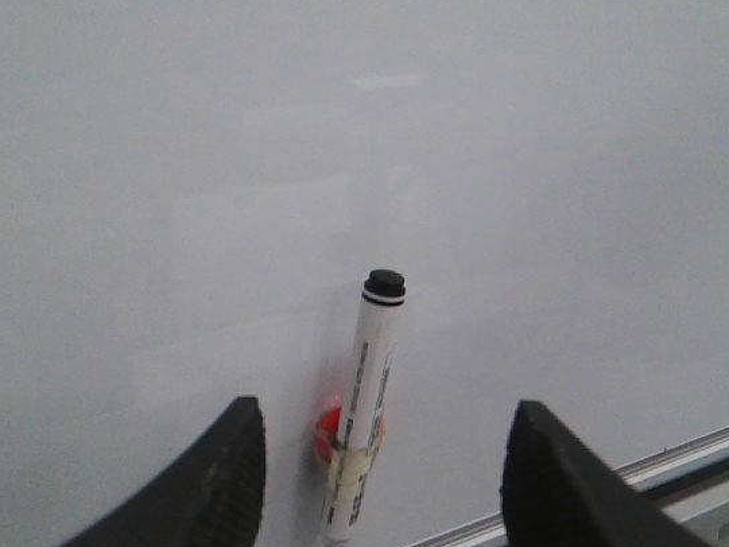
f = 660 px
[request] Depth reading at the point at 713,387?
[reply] Looks like 360 millimeters.
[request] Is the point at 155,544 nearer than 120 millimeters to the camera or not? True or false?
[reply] True.
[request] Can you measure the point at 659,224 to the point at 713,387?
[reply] Looks like 118 millimeters.
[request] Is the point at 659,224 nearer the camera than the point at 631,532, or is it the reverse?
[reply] Going with the point at 631,532.
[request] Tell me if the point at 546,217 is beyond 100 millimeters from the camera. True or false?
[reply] True.
